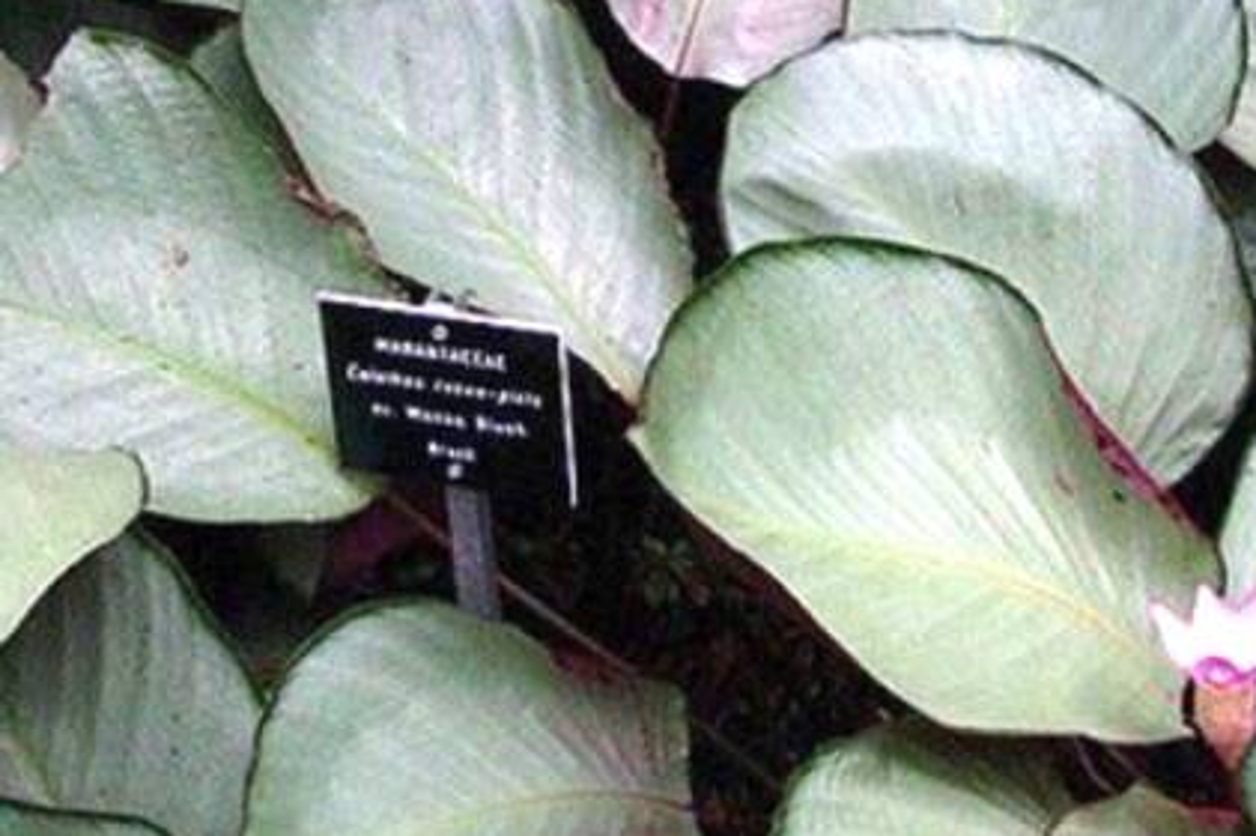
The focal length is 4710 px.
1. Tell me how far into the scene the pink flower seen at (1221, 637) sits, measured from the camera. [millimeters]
1653
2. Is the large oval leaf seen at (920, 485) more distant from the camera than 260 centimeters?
No.
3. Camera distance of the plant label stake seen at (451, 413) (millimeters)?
1695
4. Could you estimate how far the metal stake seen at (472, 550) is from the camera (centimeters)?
174.6
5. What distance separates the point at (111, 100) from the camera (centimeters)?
179.0
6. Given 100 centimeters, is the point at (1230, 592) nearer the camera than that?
No.
